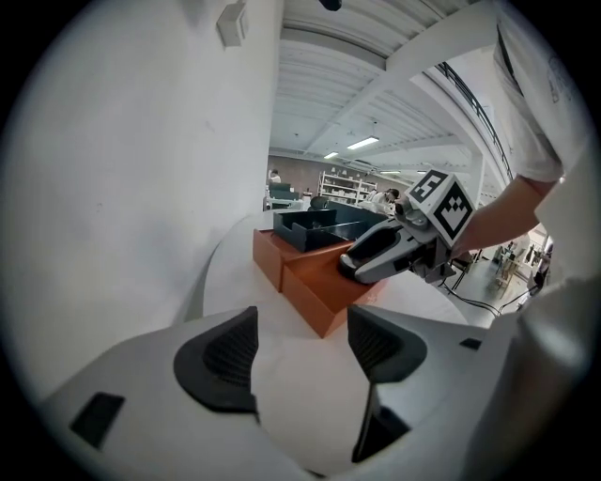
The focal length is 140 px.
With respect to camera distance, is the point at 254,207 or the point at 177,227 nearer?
the point at 177,227

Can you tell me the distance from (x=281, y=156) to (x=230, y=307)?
4797 millimetres

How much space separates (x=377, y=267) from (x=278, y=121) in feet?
12.989

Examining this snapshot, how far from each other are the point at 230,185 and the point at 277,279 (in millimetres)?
409

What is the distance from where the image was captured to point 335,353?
15.5cm

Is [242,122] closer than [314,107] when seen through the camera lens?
Yes

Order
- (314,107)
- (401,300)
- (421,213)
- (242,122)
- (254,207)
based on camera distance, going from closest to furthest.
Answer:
1. (421,213)
2. (401,300)
3. (242,122)
4. (254,207)
5. (314,107)

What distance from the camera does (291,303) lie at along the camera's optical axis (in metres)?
0.238

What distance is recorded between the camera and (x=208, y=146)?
26.0cm

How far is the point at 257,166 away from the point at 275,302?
1186mm

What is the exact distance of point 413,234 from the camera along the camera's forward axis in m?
0.159

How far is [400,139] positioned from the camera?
257.3cm

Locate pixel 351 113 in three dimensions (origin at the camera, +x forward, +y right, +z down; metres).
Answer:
(1.924, 0.894, -2.218)

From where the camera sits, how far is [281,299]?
24.7cm

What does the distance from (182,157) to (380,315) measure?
32.2 centimetres

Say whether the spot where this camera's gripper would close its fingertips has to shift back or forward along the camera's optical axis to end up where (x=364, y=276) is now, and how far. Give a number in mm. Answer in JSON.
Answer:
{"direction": "forward", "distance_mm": 71}

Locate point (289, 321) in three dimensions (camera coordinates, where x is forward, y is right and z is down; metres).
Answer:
(0.204, -0.017, 0.130)

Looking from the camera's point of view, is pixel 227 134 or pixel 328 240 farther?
pixel 227 134

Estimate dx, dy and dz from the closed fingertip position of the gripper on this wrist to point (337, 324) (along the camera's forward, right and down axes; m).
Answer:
(0.076, 0.046, 0.072)

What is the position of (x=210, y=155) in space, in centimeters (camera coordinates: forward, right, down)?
(28.1, -21.8, -20.4)

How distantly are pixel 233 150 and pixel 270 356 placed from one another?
589 mm

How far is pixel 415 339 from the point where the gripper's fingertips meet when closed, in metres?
0.081

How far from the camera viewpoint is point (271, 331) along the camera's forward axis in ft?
0.601

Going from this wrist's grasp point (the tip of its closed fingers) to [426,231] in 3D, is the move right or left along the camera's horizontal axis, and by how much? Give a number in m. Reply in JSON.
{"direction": "right", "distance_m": 0.153}

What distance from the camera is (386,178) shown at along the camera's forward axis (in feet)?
13.069

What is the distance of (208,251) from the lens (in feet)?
1.078

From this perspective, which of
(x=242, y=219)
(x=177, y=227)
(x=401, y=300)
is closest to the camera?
(x=177, y=227)
